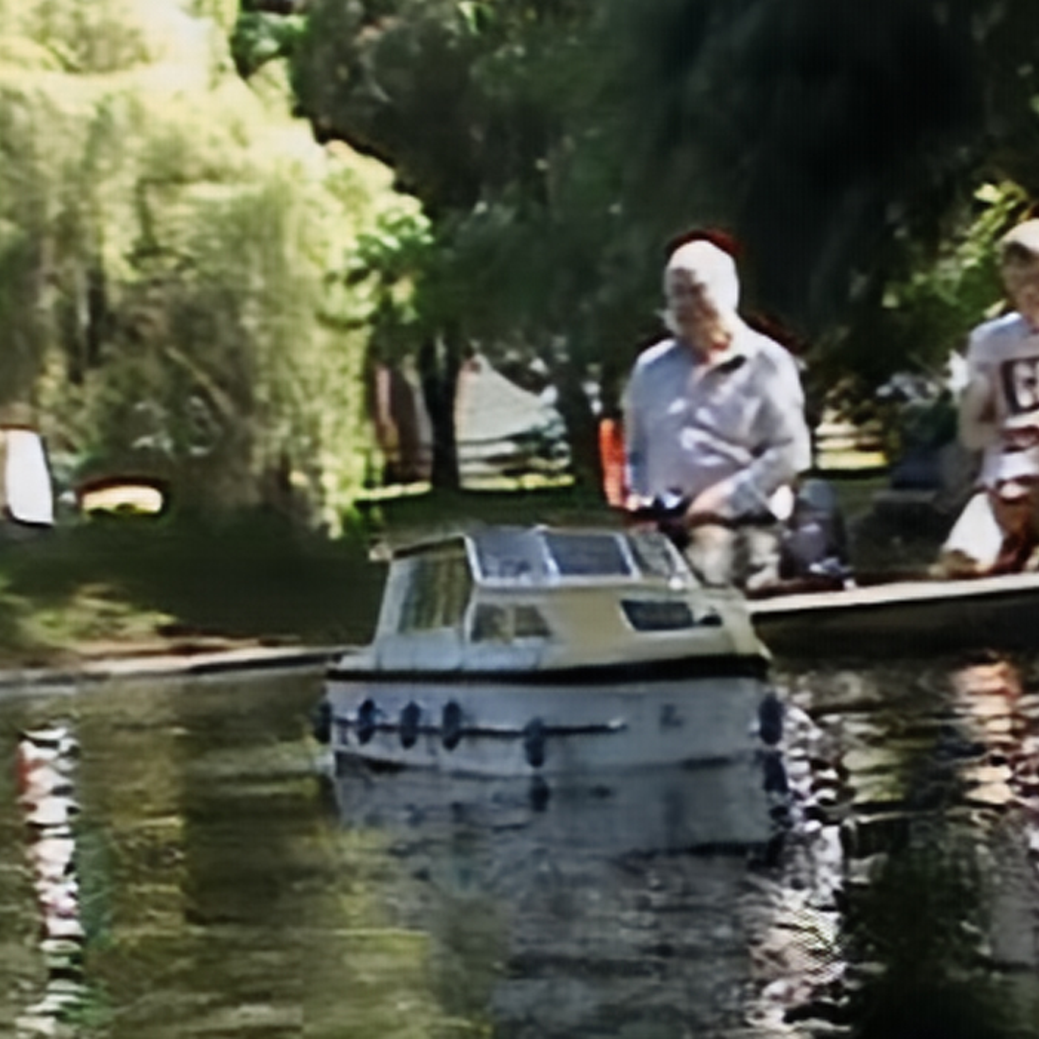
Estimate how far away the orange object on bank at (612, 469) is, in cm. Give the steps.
Edge pixels: (611, 417), (614, 509)
Physical size ≈ 20.4 cm
Size in the image = √((614 − 611)² + (509 − 417)²) = 92 px
Focal length ≈ 3410 px
Distance from the camera = focal length × physical size / size in the image = 3410 × 20.4 / 92 = 756.1 cm
